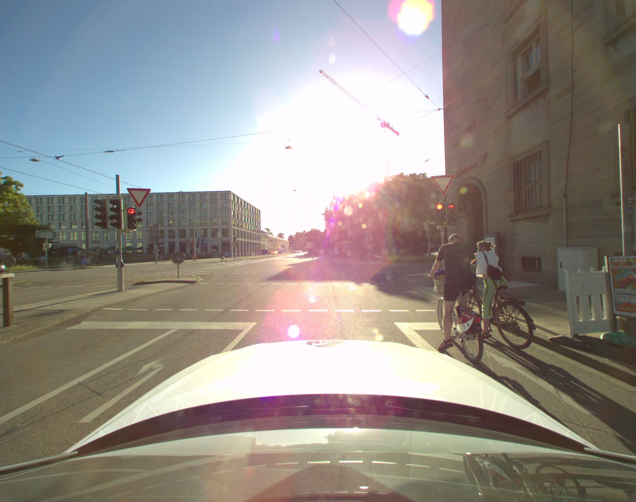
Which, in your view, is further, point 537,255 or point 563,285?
point 537,255

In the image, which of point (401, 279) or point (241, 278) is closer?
point (401, 279)

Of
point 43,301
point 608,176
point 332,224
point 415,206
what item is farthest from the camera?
point 332,224

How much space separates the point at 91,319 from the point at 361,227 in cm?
4076

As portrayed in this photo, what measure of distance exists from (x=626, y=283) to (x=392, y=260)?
838 inches

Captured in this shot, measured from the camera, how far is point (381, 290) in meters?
9.42

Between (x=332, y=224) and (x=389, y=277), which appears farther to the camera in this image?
(x=332, y=224)

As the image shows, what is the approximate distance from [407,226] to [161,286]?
4015 centimetres

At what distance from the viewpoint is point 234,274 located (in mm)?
15870

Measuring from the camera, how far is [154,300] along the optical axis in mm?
7525

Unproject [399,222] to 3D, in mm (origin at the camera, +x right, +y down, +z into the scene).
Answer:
(16682, -5737, 51330)

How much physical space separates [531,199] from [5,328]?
49.0 feet

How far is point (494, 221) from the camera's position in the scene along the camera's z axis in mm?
10398

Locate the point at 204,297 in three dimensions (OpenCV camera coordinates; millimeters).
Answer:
(-4003, 1614, 8081)

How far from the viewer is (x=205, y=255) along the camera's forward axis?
7395cm

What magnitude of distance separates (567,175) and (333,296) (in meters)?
8.11

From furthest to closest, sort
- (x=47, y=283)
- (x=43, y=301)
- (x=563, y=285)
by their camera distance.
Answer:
(x=47, y=283) > (x=43, y=301) > (x=563, y=285)

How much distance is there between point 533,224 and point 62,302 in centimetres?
1563

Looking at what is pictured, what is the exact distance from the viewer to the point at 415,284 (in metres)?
10.5

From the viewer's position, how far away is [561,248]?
7139 mm

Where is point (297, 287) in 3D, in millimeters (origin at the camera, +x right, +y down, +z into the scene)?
(-1086, 1615, 10375)

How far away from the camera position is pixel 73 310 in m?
6.22

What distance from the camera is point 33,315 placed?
5846 mm
